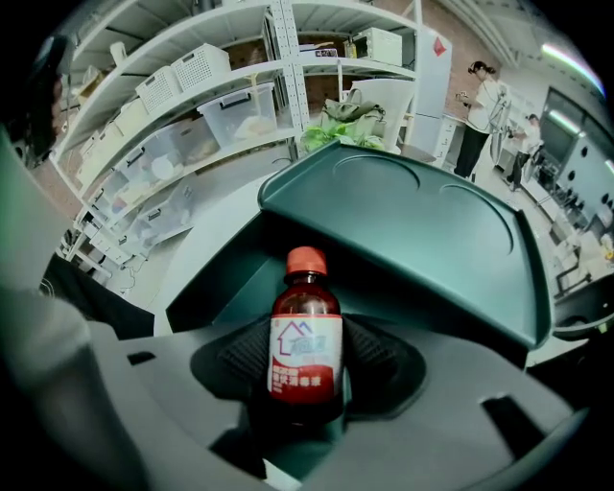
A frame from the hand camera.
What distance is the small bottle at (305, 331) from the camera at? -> 71 mm
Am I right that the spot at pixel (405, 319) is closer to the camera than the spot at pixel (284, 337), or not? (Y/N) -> N
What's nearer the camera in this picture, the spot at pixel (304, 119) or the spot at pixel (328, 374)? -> the spot at pixel (328, 374)
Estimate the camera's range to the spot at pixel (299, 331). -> 71 mm
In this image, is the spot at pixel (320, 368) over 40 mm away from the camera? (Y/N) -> Y
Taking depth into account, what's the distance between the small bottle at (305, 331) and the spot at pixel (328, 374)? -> 29 mm
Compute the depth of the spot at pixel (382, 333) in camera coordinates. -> 60 mm
